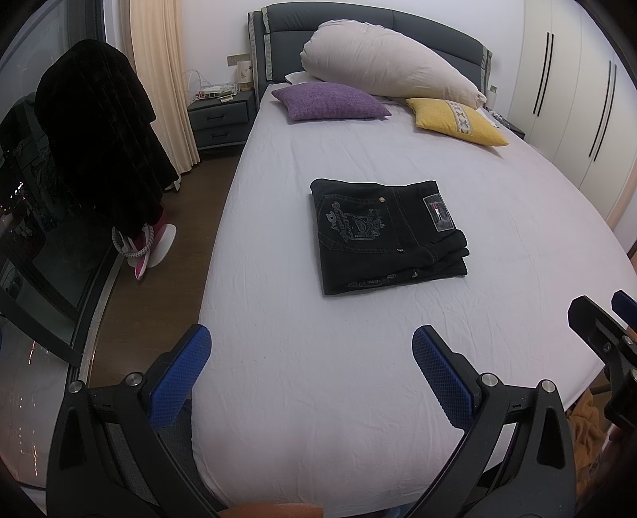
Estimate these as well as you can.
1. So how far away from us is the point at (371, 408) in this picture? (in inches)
10.0 inches
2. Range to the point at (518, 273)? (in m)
0.373 meters
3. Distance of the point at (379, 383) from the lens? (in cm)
27.6 centimeters
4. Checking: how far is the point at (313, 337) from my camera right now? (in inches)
13.0 inches
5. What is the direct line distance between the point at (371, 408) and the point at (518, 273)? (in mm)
399 millimeters
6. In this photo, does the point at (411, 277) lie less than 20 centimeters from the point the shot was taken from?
No
